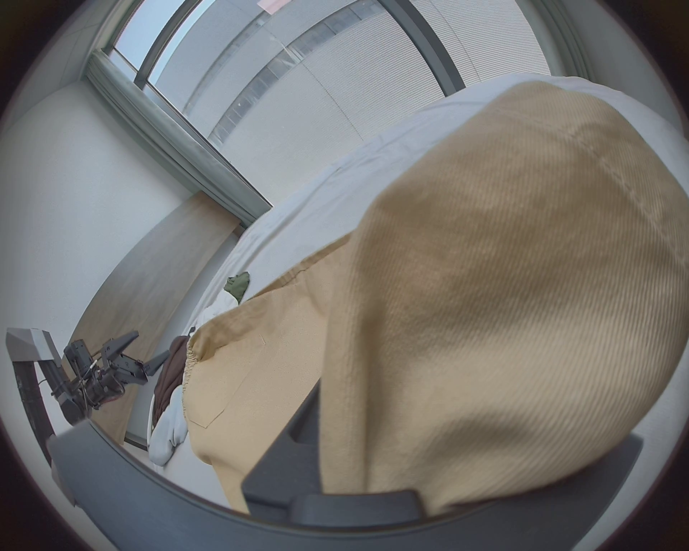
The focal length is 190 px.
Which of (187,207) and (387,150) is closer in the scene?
(387,150)

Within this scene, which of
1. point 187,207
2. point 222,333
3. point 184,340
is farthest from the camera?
point 187,207

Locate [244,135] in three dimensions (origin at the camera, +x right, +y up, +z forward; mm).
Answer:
(-651, 917, 945)

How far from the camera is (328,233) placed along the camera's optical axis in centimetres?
31.9

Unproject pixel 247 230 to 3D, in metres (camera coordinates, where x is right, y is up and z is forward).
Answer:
(-0.716, 0.336, 1.264)

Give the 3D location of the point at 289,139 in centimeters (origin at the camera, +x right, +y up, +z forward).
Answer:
(-33.2, 83.5, 95.4)

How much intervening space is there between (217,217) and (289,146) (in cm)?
68.0

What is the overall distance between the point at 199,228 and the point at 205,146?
58.6 centimetres

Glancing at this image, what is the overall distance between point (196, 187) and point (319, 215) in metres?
1.25

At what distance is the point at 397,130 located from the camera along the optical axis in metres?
0.57

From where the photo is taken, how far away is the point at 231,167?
107.0 centimetres

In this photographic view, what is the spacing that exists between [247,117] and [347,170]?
0.97 m

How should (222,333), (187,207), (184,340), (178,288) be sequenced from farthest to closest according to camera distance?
1. (187,207)
2. (178,288)
3. (184,340)
4. (222,333)

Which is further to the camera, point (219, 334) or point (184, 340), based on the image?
point (184, 340)

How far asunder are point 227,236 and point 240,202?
0.825ft

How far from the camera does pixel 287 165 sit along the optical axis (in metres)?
1.06

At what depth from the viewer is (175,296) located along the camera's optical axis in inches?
29.58

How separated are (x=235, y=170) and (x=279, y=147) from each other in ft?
1.25

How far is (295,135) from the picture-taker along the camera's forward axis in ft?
3.08

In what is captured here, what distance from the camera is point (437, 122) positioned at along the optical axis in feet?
1.24

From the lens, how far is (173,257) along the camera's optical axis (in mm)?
801

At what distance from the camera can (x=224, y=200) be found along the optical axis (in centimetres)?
111.0

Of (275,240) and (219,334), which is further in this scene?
(275,240)
